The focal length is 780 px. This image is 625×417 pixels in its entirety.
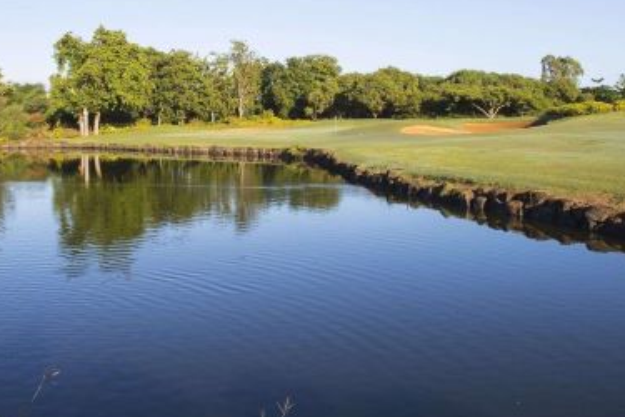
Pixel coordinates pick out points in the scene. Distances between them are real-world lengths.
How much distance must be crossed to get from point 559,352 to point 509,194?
2164 centimetres

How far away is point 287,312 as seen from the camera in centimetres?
2183

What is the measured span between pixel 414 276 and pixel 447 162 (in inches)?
1175

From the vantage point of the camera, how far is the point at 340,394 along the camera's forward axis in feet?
51.6

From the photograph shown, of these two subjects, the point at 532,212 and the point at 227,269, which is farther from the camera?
the point at 532,212

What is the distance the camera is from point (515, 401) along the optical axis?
1537cm

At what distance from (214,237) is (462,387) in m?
19.3

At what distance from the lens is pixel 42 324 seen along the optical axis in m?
20.5

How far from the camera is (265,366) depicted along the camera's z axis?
685 inches

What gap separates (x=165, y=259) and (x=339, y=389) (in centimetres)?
1455

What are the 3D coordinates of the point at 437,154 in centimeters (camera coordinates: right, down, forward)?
(973, -439, 6211)

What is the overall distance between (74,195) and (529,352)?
3744 centimetres

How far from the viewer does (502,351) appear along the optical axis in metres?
18.4

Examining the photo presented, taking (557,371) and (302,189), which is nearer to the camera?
(557,371)

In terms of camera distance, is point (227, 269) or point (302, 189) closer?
point (227, 269)

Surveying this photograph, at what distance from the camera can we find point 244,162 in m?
75.9

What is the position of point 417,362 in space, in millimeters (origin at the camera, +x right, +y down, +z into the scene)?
(2244, 3309, 17556)

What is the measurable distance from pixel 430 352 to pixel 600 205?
17982 millimetres

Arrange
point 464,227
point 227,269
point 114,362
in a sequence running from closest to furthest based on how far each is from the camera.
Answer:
point 114,362 → point 227,269 → point 464,227

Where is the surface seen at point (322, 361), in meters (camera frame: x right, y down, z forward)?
(0.18, 3.34, 17.75)

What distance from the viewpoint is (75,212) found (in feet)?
137

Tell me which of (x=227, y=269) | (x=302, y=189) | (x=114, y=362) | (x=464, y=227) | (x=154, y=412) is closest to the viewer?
(x=154, y=412)

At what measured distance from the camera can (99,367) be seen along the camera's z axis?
17.1 metres
